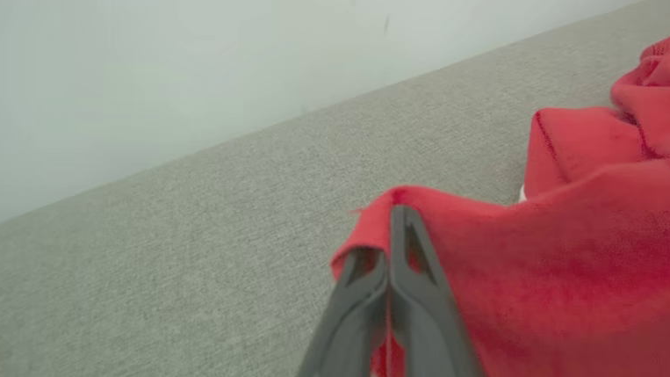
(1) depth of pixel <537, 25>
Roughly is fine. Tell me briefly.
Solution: The camera depth at pixel <537, 25> is 0.57 m.
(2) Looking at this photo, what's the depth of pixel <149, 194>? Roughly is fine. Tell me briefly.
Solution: Measured from the camera, pixel <149, 194> is 0.31 m away.
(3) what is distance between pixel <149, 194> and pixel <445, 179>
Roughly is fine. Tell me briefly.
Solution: The distance separating pixel <149, 194> and pixel <445, 179> is roughly 0.20 m.
